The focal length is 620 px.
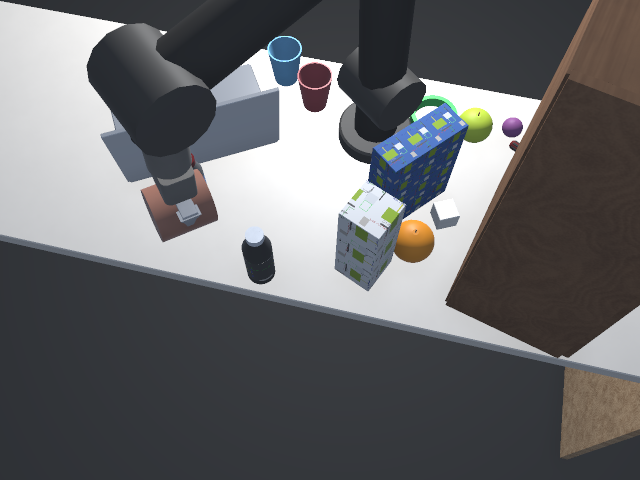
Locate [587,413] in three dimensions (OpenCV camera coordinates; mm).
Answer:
(667, 433, 1537)

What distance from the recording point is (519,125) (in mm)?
1206

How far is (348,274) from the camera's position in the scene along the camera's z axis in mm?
1083

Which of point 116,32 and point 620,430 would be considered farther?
point 620,430

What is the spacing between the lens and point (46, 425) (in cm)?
168.8

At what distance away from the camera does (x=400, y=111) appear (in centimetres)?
109.0

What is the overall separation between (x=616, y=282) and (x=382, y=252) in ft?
1.134

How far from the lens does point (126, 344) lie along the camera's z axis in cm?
179.1

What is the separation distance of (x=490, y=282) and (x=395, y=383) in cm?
88.3

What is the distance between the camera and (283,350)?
1.787m

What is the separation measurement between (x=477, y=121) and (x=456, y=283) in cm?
35.3

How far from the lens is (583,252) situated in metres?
0.759

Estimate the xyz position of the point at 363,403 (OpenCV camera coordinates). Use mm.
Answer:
(121, 456, 1721)

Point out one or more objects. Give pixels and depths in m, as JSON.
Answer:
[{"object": "bottle", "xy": [258, 256], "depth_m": 0.996}, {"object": "cup", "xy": [314, 79], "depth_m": 1.247}]

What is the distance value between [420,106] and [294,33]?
1224mm

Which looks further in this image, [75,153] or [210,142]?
[75,153]

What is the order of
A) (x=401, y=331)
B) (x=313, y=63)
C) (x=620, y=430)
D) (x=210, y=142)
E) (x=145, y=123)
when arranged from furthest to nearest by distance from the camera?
(x=401, y=331)
(x=620, y=430)
(x=313, y=63)
(x=210, y=142)
(x=145, y=123)

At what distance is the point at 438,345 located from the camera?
5.896 feet
